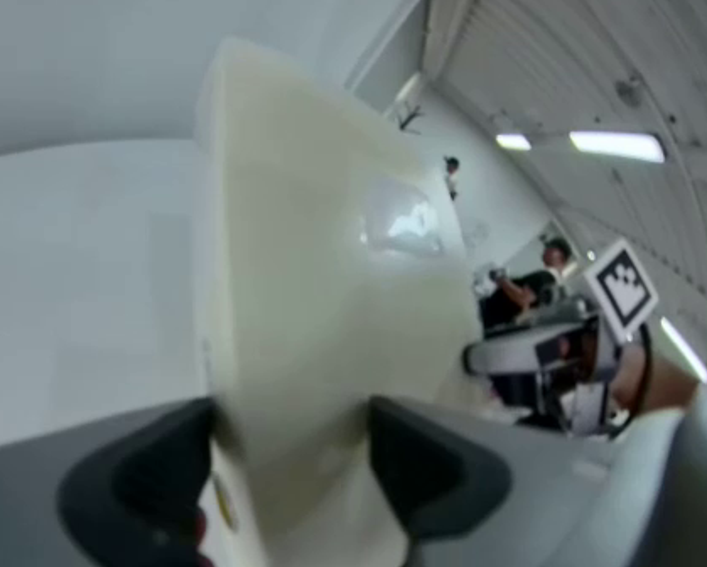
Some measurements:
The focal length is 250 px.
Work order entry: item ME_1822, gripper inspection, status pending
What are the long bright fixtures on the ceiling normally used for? They are used to light up the room.
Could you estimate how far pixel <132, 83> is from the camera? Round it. Around 26 cm
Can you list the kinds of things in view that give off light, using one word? Lights
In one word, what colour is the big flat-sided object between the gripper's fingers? White
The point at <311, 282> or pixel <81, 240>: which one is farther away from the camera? Pixel <81, 240>
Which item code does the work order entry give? ME_1822
